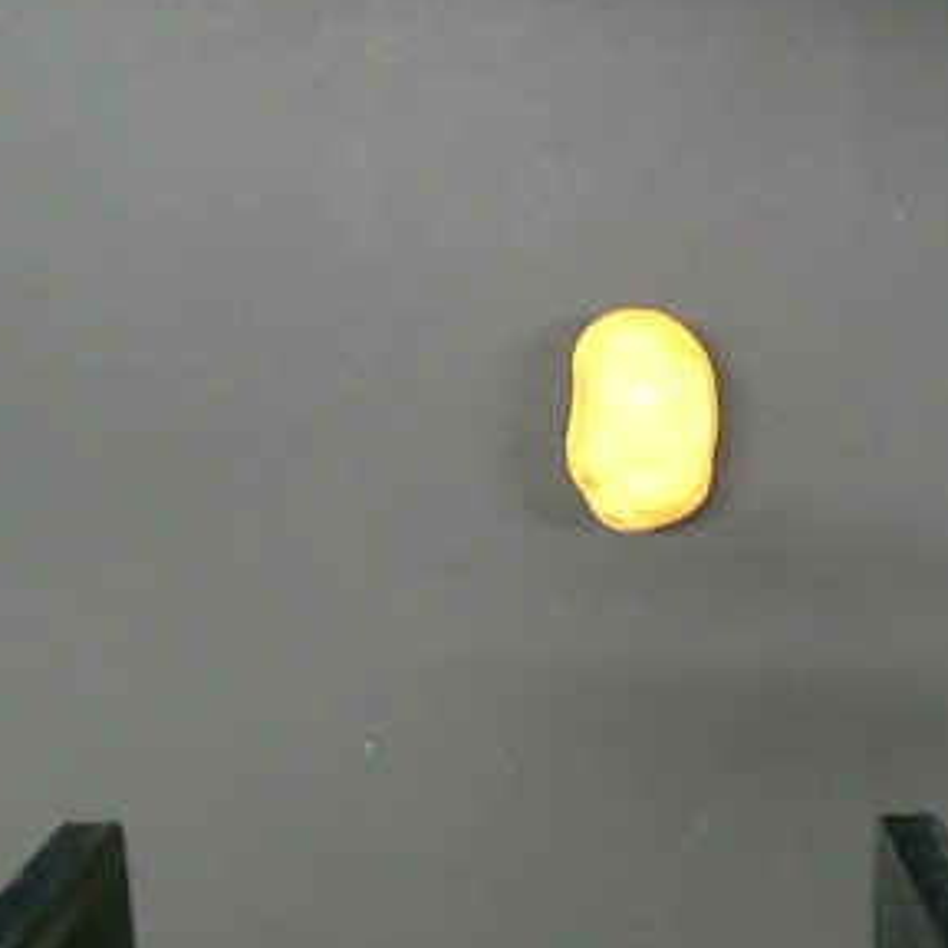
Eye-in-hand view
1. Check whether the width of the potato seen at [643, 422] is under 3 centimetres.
No
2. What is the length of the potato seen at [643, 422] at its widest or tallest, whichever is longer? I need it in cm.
9 centimetres
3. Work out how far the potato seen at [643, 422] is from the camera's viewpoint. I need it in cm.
52 centimetres
